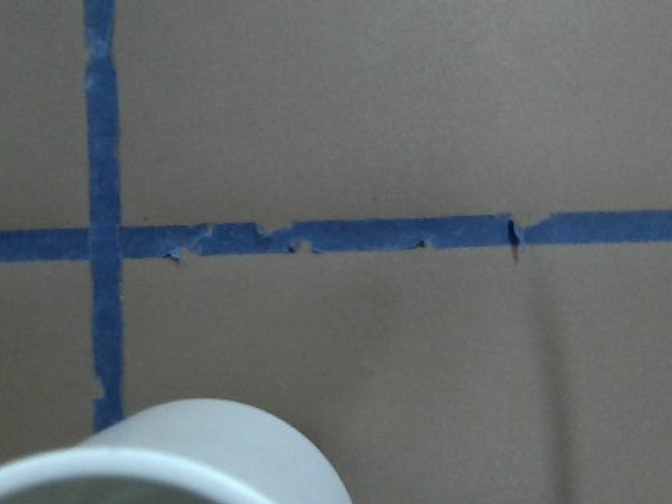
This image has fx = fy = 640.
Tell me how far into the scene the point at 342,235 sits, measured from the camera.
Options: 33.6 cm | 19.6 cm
19.6 cm
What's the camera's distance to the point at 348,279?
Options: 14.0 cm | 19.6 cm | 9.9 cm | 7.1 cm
19.6 cm
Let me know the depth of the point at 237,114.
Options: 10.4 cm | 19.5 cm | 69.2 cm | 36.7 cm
19.5 cm
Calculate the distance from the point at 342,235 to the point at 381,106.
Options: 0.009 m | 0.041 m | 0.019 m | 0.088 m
0.041 m
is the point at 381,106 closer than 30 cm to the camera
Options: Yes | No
Yes
